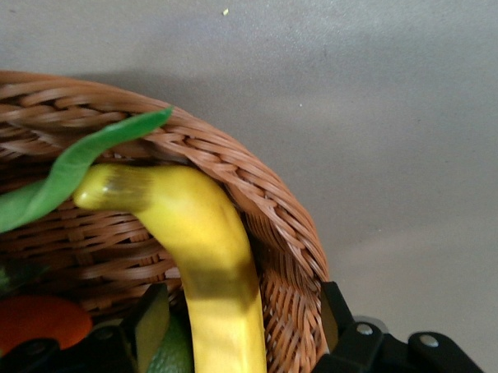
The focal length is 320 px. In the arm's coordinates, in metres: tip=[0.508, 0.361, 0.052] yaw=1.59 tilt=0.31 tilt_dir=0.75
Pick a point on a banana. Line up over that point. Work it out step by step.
Banana: pixel (194, 241)
Going straight down, the gripper lands at: (244, 292)
Error right in the picture ≈ -0.022 m
Error up in the picture ≈ 0.037 m
Picture right, in the arm's axes = (cos(yaw), sin(yaw)) = (cos(1.59), sin(1.59)) = (-0.019, 1.000)
Picture up, in the arm's axes = (-sin(yaw), cos(yaw)) = (-1.000, -0.019)
Move = error right × picture right + error up × picture up = -0.022 × (-0.019, 1.000) + 0.037 × (-1.000, -0.019) = (-0.037, -0.023) m
Goal = tip + move = (0.508, 0.361) + (-0.037, -0.023) = (0.471, 0.338) m
Distance to move = √((-0.037)² + (-0.023)²) = 0.044 m
Lined up already (within 0.02 m)? 0.044 ≥ 0.02, so no
